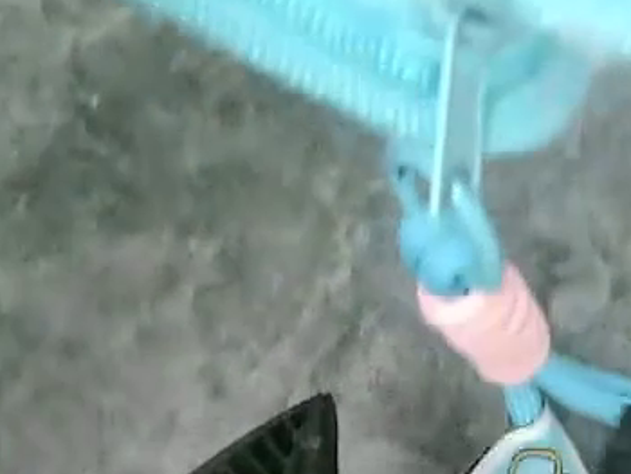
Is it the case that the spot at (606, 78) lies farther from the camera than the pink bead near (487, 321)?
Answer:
yes
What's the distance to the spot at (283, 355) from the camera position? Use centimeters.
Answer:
about 16.1cm
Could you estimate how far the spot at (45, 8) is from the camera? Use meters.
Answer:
about 0.169m
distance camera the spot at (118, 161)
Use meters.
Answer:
about 0.165m
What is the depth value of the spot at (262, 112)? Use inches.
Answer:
about 6.6in
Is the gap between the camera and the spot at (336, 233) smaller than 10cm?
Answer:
no
